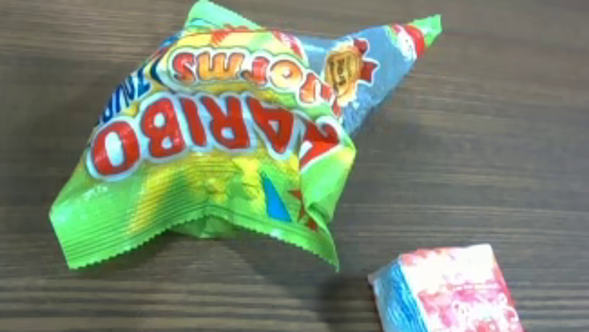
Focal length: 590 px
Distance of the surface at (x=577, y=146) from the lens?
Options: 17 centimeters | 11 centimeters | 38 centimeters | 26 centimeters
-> 38 centimeters
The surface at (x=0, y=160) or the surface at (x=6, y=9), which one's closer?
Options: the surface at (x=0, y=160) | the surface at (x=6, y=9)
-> the surface at (x=0, y=160)
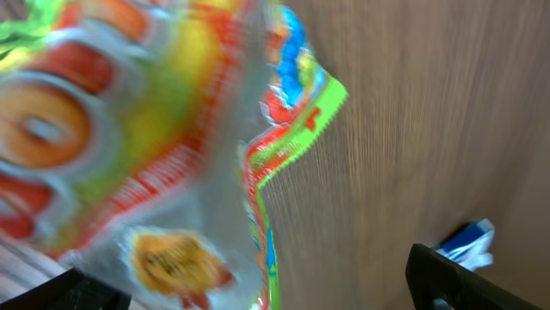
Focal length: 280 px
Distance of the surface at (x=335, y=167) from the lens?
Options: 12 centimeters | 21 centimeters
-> 21 centimeters
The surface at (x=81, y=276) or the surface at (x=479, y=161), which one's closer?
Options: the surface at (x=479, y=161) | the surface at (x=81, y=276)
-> the surface at (x=81, y=276)
